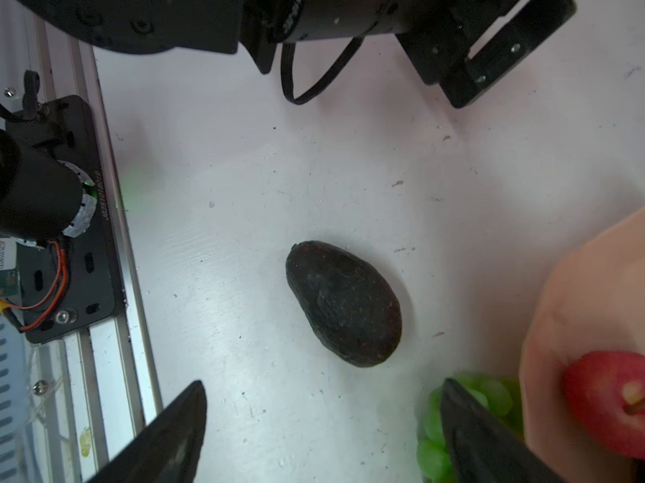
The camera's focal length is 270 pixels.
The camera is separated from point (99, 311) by 0.212 metres.
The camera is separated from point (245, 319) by 0.215 metres.
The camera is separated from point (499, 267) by 0.220 metres.
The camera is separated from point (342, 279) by 0.168 metres.
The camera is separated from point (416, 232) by 0.227 metres.
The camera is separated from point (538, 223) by 0.228 metres.
